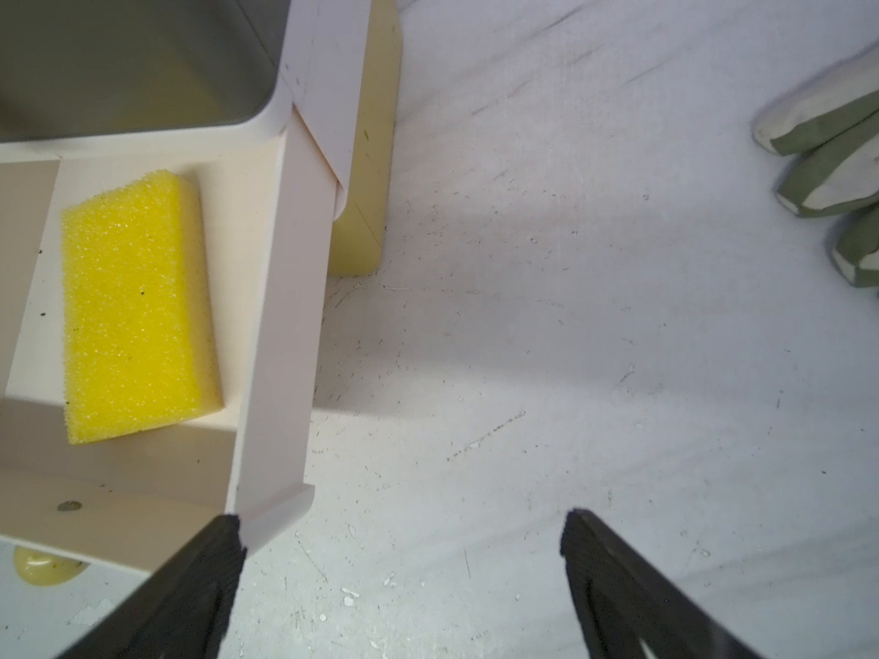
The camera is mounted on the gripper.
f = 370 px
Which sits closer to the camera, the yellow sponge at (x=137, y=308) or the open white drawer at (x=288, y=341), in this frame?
The open white drawer
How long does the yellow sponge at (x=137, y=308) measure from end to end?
11.6 cm
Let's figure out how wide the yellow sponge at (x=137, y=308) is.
7.4 cm
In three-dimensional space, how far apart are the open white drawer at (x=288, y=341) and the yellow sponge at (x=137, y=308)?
8.8 cm
